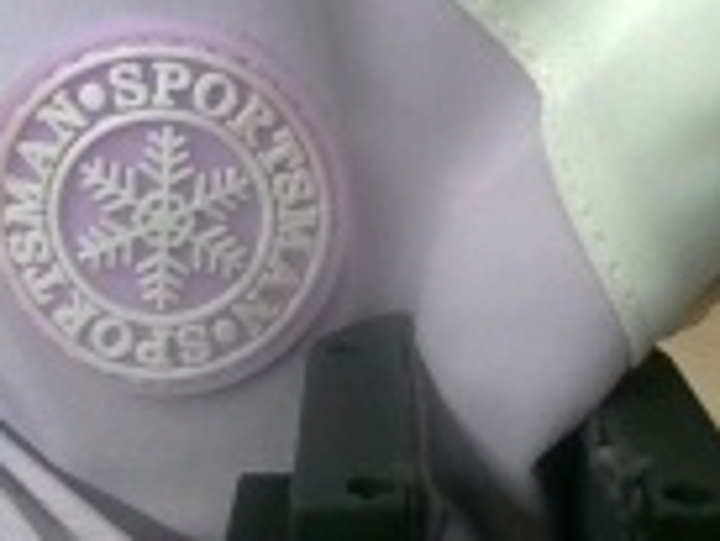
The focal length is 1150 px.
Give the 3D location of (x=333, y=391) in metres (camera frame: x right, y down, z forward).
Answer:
(-0.002, 0.009, 0.082)

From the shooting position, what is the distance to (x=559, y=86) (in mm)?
82

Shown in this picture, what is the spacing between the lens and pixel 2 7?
0.08 meters

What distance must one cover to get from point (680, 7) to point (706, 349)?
0.24 metres

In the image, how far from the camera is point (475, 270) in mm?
85

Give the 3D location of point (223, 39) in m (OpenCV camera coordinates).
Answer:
(-0.009, -0.016, 0.080)

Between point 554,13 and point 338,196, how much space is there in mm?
20

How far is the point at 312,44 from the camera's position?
0.08 metres

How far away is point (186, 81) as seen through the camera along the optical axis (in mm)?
81

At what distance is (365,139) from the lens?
8.5 centimetres

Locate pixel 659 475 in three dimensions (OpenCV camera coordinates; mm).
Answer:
(20, 14, 77)

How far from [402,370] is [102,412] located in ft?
0.07

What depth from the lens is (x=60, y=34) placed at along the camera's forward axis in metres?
0.08

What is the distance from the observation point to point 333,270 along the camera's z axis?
8.6 centimetres

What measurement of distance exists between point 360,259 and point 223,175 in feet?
0.04

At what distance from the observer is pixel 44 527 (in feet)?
0.27
